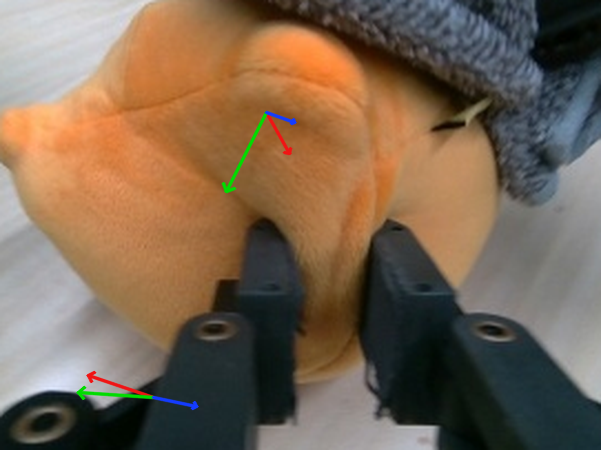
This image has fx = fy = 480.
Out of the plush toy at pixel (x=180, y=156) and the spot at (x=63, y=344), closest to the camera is the plush toy at pixel (x=180, y=156).
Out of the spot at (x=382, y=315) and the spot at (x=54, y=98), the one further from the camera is the spot at (x=54, y=98).
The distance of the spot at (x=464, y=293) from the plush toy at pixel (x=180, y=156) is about 0.149 metres.
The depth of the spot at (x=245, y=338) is 0.068 metres.
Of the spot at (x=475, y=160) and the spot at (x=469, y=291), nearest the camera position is the spot at (x=475, y=160).
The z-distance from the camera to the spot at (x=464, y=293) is 0.206 metres.
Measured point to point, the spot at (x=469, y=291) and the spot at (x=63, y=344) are 0.161 metres apart.
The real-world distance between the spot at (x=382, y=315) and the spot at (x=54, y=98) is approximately 0.223 metres.
